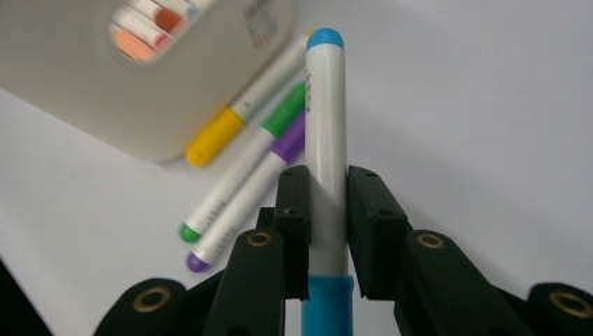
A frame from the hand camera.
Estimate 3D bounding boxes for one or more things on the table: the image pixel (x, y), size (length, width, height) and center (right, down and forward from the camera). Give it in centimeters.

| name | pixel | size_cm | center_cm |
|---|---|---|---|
| yellow marker | [211, 139] | [12.7, 1.7, 1.6] | [-3.1, -5.0, 22.5] |

